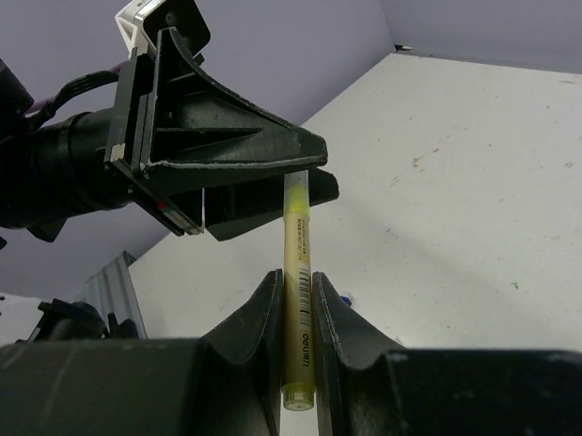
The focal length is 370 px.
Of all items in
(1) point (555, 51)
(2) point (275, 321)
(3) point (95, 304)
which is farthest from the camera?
(3) point (95, 304)

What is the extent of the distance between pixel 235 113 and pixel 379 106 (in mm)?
548

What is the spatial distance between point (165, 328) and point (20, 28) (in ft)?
1.533

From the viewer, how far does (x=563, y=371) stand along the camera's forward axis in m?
0.032

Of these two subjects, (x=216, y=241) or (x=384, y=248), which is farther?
(x=216, y=241)

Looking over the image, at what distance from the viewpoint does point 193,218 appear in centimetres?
20.5

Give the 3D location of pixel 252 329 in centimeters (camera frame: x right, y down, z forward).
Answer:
(-0.9, 2.7, 8.9)

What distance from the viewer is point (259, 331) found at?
8.7 cm

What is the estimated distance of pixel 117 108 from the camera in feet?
0.600

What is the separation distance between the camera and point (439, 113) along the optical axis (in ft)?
1.907

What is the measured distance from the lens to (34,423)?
30 mm

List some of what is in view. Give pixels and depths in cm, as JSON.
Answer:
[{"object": "yellow-green pen", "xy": [298, 263], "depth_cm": 14.5}]

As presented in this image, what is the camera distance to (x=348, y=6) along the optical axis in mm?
744

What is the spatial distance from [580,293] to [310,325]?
0.319m

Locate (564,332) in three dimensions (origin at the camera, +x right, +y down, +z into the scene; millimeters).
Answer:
(234, 98, 305)

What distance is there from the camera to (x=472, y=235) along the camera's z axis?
16.09 inches

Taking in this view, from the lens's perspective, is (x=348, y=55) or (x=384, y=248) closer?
(x=384, y=248)

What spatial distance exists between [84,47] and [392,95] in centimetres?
51.4
